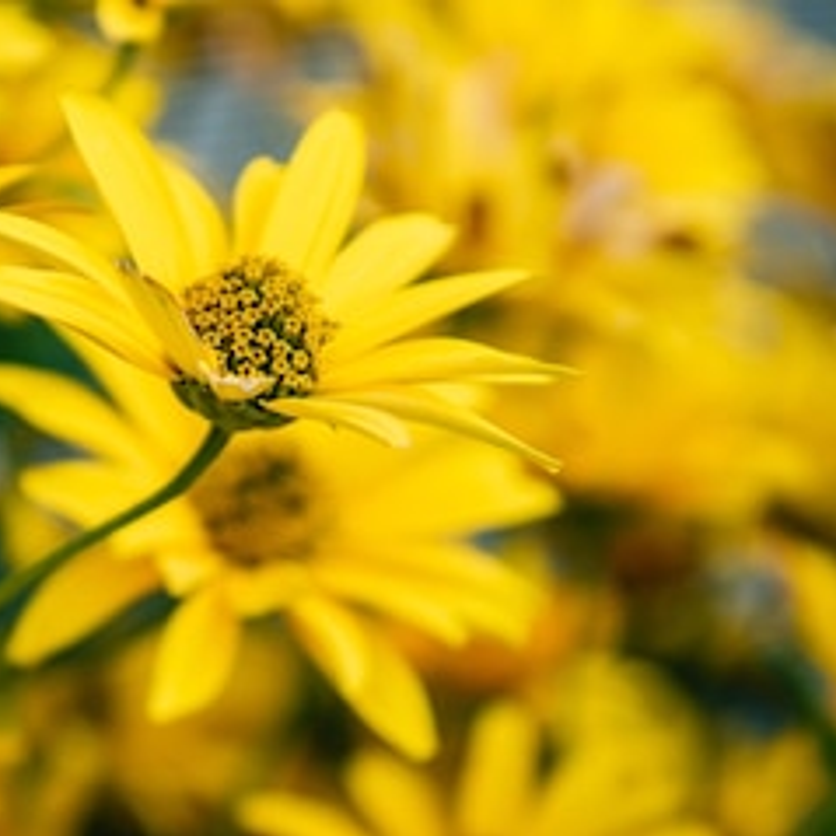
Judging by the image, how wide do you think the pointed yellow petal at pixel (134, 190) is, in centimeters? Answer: 0.6 centimeters
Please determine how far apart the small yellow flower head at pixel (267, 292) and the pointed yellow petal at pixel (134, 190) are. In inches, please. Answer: 0.6 inches
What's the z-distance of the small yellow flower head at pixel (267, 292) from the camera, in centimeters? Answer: 29.4 centimeters
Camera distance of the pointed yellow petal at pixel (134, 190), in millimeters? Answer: 296 millimeters
